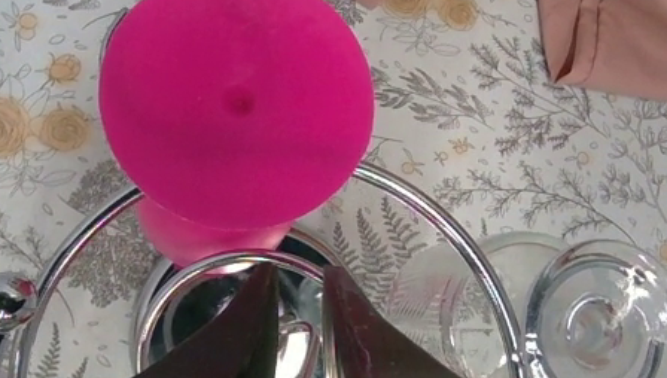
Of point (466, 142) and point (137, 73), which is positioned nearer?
point (137, 73)

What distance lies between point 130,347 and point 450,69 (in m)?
0.285

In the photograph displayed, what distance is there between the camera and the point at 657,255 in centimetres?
47.9

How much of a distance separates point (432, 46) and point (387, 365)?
1.314ft

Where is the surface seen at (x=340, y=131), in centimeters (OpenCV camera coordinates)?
(0.2, -1.6, 18.1)

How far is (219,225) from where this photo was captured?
16.9 cm

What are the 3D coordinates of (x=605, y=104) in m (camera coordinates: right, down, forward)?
(0.202, -0.062, 0.488)

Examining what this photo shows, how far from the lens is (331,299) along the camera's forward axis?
0.121 m

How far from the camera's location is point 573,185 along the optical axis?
47.2 cm

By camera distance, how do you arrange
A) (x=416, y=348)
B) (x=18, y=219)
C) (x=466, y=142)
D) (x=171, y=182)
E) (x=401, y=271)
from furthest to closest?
1. (x=466, y=142)
2. (x=401, y=271)
3. (x=18, y=219)
4. (x=171, y=182)
5. (x=416, y=348)

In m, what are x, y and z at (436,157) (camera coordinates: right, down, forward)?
(0.071, -0.022, 0.450)

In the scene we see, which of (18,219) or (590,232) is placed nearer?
(18,219)

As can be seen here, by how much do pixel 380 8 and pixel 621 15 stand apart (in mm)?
174

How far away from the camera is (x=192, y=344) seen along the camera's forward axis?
94 millimetres

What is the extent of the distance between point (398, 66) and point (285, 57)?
11.16 inches

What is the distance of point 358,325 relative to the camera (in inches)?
4.06

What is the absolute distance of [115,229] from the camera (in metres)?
0.394

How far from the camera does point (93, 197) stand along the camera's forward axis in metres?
0.393

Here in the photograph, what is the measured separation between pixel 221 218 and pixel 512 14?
0.376 m

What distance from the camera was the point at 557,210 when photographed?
465mm

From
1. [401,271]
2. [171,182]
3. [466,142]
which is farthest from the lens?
[466,142]

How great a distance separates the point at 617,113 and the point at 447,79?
136mm

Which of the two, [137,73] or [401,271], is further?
[401,271]
